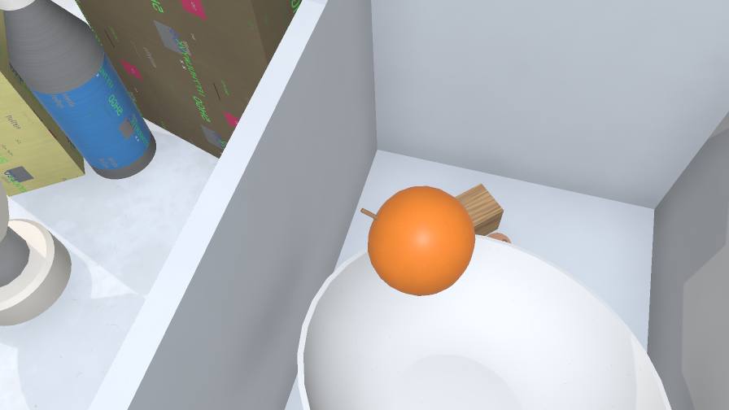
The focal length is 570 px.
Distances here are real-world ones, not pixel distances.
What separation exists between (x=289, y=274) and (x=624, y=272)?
26.5cm

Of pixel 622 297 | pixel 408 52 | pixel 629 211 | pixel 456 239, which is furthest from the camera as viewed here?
pixel 629 211

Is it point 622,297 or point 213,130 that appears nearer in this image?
point 622,297

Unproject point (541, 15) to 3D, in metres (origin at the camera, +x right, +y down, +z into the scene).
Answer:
(0.106, -0.114, 0.343)

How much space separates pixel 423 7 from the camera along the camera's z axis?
1.195ft

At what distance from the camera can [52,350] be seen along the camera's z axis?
0.431 m

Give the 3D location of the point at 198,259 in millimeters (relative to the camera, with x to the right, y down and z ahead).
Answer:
(-63, 21, 217)

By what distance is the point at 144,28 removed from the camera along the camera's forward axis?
1.312ft

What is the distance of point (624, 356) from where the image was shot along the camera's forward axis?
0.329m

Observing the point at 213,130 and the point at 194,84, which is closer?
the point at 194,84

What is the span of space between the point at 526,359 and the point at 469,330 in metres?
0.039

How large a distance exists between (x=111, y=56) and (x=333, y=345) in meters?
0.316

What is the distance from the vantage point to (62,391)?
41.4cm

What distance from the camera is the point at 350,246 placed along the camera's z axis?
461 mm

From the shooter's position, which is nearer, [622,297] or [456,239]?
[456,239]

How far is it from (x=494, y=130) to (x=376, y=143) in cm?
10.6

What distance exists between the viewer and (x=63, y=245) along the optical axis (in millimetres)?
467

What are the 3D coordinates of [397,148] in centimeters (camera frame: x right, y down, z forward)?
(2.9, -4.9, 49.9)

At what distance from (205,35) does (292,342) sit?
204 mm

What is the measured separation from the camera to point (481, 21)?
1.182 feet

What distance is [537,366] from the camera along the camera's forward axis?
1.168 ft

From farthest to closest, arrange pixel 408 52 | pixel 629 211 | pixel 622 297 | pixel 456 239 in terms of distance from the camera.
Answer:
pixel 629 211 → pixel 622 297 → pixel 408 52 → pixel 456 239

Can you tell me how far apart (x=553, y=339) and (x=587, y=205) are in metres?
0.154
